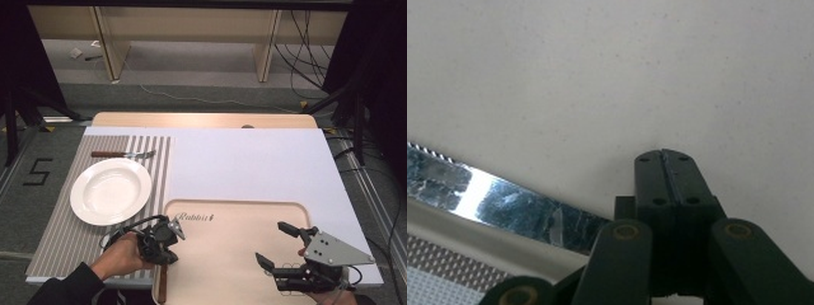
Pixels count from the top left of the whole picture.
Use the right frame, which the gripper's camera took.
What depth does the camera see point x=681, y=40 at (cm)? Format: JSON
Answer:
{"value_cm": 11.5}
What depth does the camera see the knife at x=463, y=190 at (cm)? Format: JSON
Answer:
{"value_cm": 11.0}
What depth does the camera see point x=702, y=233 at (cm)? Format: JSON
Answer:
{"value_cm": 7.5}
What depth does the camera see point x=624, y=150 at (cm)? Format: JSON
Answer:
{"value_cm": 11.3}
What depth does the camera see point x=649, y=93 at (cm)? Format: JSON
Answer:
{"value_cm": 11.4}
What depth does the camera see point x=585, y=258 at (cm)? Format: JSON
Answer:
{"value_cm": 9.5}
